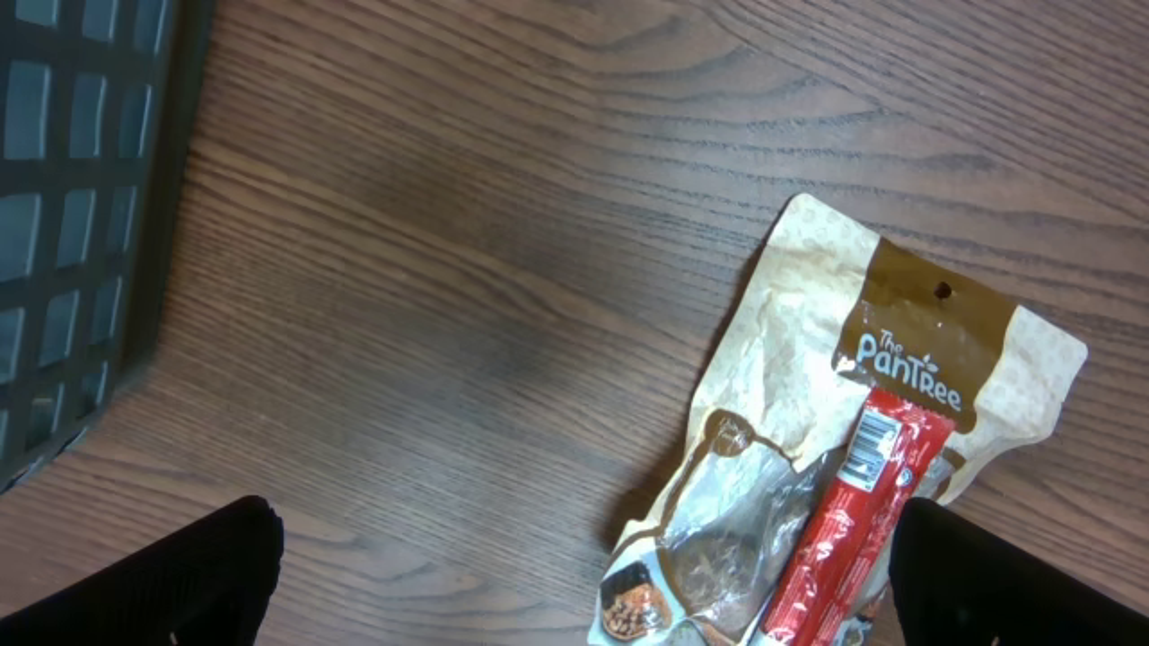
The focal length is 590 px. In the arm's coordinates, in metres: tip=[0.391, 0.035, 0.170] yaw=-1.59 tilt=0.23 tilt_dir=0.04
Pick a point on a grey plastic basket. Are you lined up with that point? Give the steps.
Grey plastic basket: at (101, 56)
Spot straight below the gripper: (580, 313)
Gap right in the picture ≈ -0.150 m
Gap up in the picture ≈ 0.095 m
Picture right, in the arm's axes = (cos(yaw), sin(yaw)) = (cos(-1.59), sin(-1.59)) = (-0.019, -1.000)
Picture up, in the arm's axes = (-sin(yaw), cos(yaw)) = (1.000, -0.019)
Move = gap right × picture right + gap up × picture up = -0.150 × (-0.019, -1.000) + 0.095 × (1.000, -0.019) = (0.098, 0.148) m
New position = tip + move = (0.391, 0.035) + (0.098, 0.148) = (0.489, 0.183) m
Length of the move = √(0.098² + 0.148²) = 0.178 m
Lined up (within 0.02 m)? 0.178 ≥ 0.02, so no
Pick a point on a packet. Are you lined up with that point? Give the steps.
Packet: at (859, 322)
Spot straight below the gripper: (580, 313)
Gap right in the picture ≈ 0.119 m
Gap up in the picture ≈ 0.000 m
Picture right, in the arm's axes = (cos(yaw), sin(yaw)) = (cos(-1.59), sin(-1.59)) = (-0.019, -1.000)
Picture up, in the arm's axes = (-sin(yaw), cos(yaw)) = (1.000, -0.019)
Move = gap right × picture right + gap up × picture up = 0.119 × (-0.019, -1.000) + 0.000 × (1.000, -0.019) = (-0.002, -0.119) m
New position = tip + move = (0.391, 0.035) + (-0.002, -0.119) = (0.389, -0.084) m
Length of the move = √((-0.002)² + (-0.119)²) = 0.119 m
Lined up (within 0.02 m)? 0.119 ≥ 0.02, so no
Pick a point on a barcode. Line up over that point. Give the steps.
Barcode: at (875, 433)
Spot straight below the gripper: (580, 313)
Gap right in the picture ≈ 0.126 m
Gap up in the picture ≈ -0.046 m
Picture right, in the arm's axes = (cos(yaw), sin(yaw)) = (cos(-1.59), sin(-1.59)) = (-0.019, -1.000)
Picture up, in the arm's axes = (-sin(yaw), cos(yaw)) = (1.000, -0.019)
Move = gap right × picture right + gap up × picture up = 0.126 × (-0.019, -1.000) + (-0.046) × (1.000, -0.019) = (-0.048, -0.125) m
New position = tip + move = (0.391, 0.035) + (-0.048, -0.125) = (0.343, -0.090) m
Length of the move = √((-0.048)² + (-0.125)²) = 0.134 m
Lined up before the move (within 0.02 m)? 0.134 ≥ 0.02, so no
